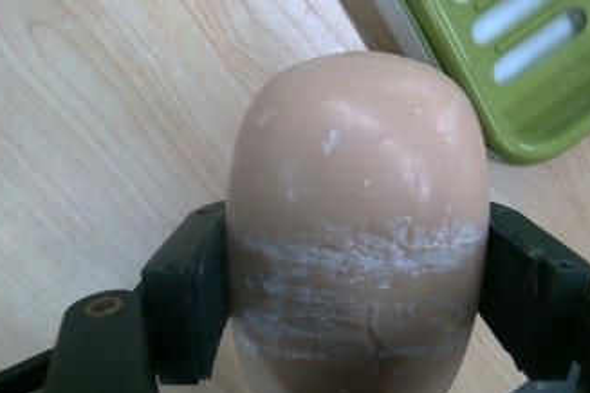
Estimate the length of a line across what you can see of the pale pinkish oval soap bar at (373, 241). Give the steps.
Real size ≈ 5.5 cm
Endpoints: (226, 241), (486, 241)
Size in pixels = 486 - 226 = 260 px
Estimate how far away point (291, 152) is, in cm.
7.3
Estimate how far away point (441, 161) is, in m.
0.07
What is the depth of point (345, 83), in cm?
7.3
